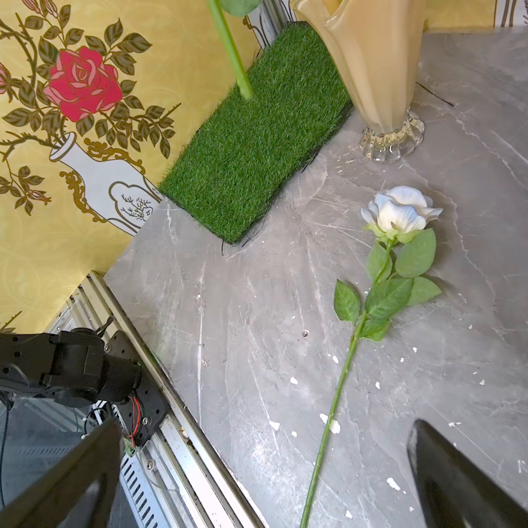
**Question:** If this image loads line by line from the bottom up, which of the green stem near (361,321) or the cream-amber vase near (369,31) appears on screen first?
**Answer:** the green stem

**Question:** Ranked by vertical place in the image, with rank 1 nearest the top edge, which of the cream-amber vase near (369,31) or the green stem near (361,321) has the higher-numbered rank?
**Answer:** the green stem

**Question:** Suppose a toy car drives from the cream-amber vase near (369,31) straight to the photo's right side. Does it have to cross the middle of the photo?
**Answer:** no

